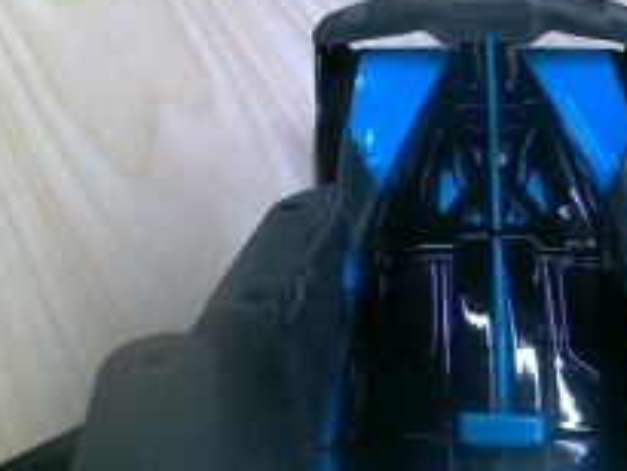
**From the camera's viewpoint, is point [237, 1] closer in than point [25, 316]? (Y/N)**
N.

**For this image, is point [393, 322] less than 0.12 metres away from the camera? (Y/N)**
Y.

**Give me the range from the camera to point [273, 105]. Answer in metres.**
0.169

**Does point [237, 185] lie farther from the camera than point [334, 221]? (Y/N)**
Y.

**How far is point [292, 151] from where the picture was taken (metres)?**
0.160

